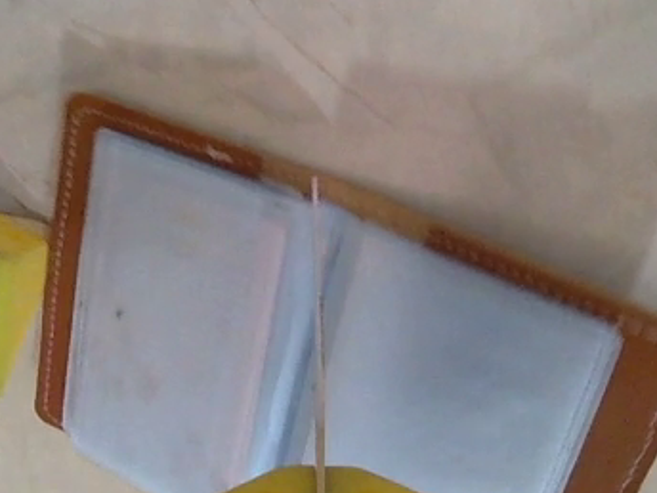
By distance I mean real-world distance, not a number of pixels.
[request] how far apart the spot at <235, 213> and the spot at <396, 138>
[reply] 4.0 cm
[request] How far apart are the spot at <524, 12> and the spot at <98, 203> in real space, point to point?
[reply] 11.3 cm
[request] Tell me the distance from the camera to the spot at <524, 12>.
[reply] 14.8 cm
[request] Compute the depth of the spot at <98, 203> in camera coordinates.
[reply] 19.2 cm
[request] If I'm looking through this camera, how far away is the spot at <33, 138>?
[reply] 20.6 cm
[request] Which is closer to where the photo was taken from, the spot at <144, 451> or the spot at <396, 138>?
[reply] the spot at <396, 138>
